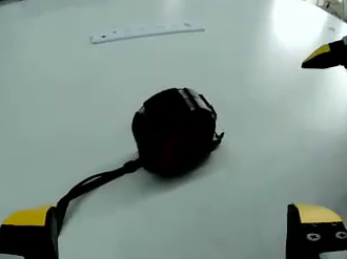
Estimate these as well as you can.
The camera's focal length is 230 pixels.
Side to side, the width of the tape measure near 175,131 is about 8.5 cm.
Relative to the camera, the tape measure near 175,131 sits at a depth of 20.6 cm.
